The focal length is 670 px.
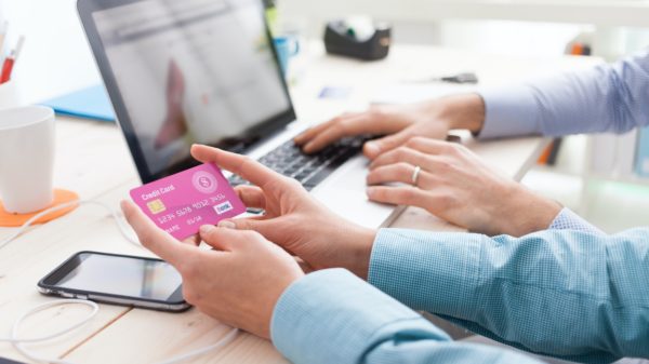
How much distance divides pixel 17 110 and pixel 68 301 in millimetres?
330

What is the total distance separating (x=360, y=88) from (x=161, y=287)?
823 mm

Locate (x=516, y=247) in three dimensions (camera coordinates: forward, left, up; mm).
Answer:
(731, -209, -72)

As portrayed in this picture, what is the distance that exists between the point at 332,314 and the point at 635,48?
76.0 inches

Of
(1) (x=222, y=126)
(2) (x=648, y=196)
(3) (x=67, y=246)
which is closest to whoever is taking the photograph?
(3) (x=67, y=246)

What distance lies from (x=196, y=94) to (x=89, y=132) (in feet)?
1.04

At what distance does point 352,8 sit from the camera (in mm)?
2451

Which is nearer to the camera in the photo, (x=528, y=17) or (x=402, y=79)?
(x=402, y=79)

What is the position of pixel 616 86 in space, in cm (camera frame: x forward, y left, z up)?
(124, -54, 18)

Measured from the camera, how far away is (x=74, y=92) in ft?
4.61

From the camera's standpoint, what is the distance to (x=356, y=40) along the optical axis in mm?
1626

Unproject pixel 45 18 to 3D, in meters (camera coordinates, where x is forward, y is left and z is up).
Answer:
(1.39, 0.58, 0.34)

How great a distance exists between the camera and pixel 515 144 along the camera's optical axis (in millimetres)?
1146

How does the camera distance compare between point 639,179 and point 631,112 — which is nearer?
point 631,112

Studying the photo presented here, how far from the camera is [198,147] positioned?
77 cm

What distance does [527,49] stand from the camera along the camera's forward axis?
2.36m

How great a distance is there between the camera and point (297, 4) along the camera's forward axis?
2541 mm

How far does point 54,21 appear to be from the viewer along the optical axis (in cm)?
142

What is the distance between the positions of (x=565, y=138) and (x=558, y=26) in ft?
1.36

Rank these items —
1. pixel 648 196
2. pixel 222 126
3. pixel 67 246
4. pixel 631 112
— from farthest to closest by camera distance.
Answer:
pixel 648 196 > pixel 631 112 > pixel 222 126 > pixel 67 246

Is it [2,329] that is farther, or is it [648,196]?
[648,196]

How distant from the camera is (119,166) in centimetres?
107

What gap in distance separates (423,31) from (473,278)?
1.84 m
